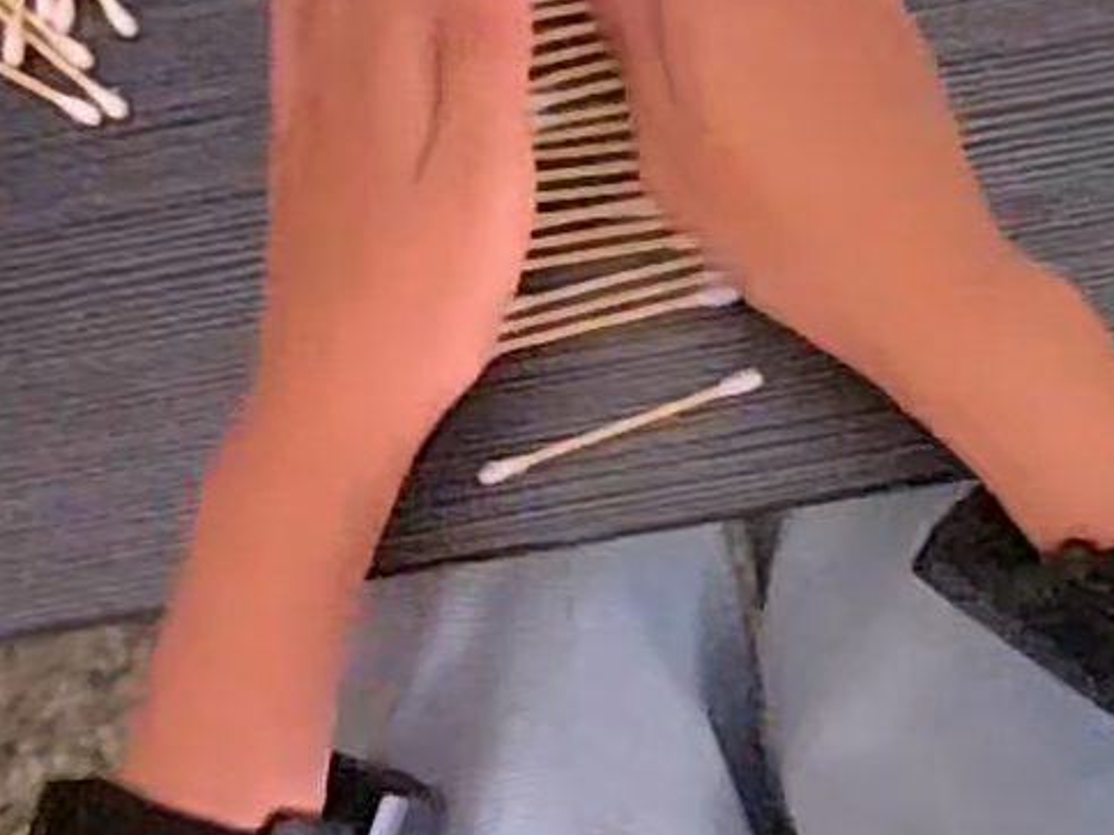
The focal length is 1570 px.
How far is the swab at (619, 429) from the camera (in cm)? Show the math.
Edges: (477, 481), (762, 377)
True size ≈ 7.2 cm
Size in pixels = √((762 − 477)² + (481 − 377)²) = 303 px
Distance = focal length × true size ÷ size in pixels = 1570 × 7.2 ÷ 303 = 37.3 cm
